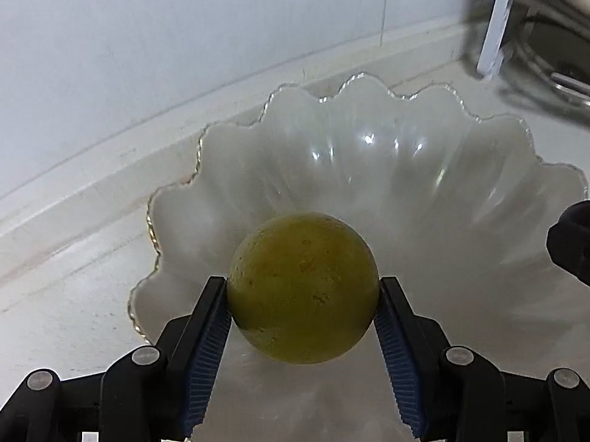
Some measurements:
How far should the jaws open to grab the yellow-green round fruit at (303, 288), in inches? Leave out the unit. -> 1.8
